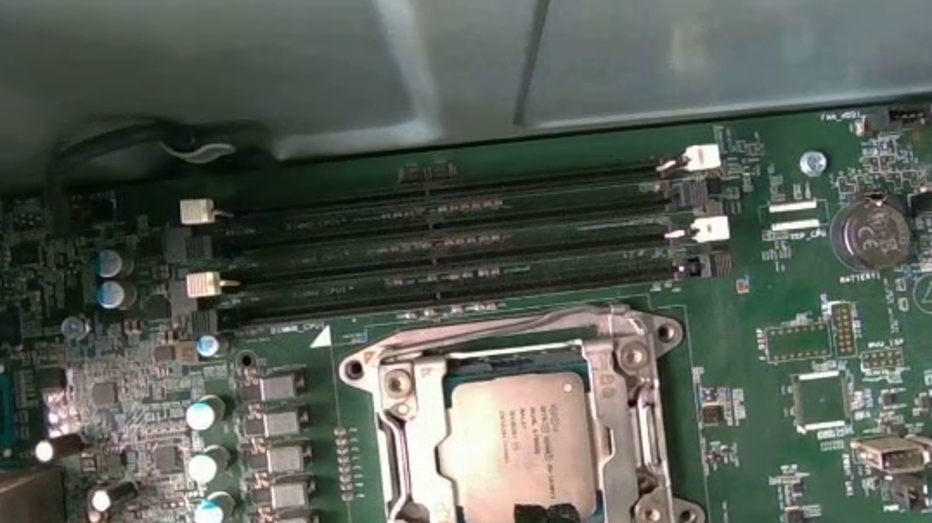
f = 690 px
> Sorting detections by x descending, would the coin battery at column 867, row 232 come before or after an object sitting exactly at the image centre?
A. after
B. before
B
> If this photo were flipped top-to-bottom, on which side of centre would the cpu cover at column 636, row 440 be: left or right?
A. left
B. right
B
